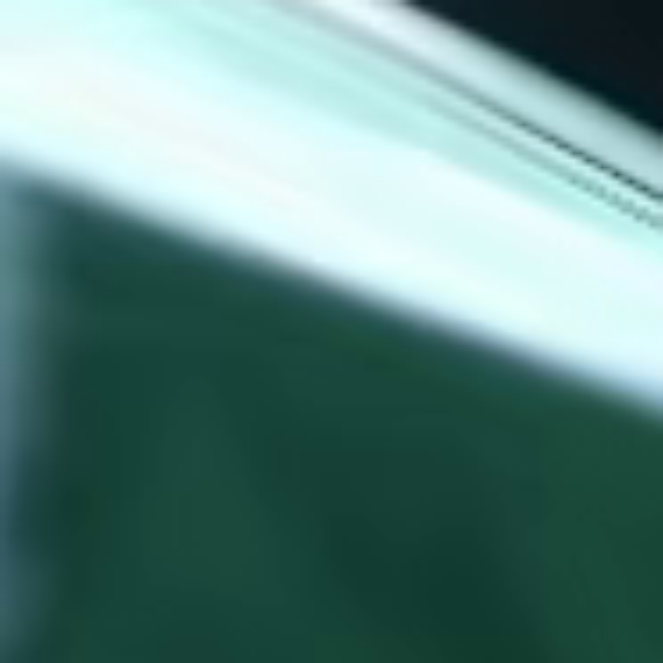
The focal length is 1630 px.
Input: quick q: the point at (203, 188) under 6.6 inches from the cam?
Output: nope
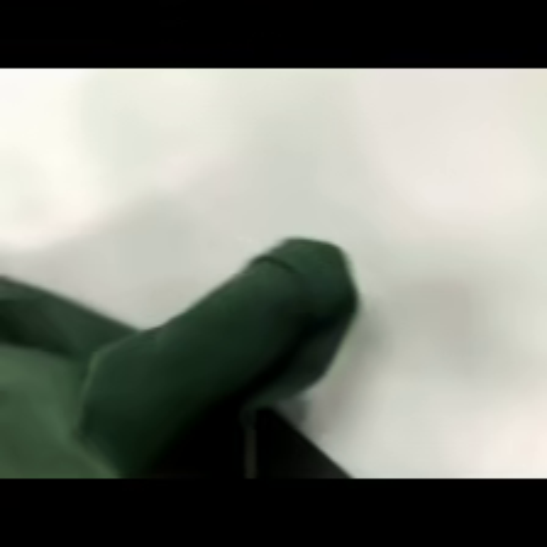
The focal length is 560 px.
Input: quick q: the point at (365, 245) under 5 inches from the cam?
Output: nope
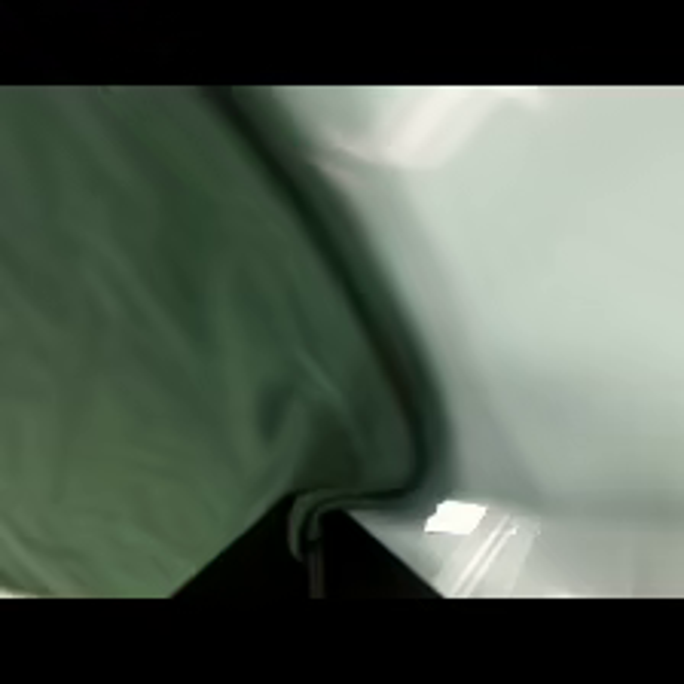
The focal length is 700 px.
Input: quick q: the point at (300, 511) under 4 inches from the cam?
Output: nope
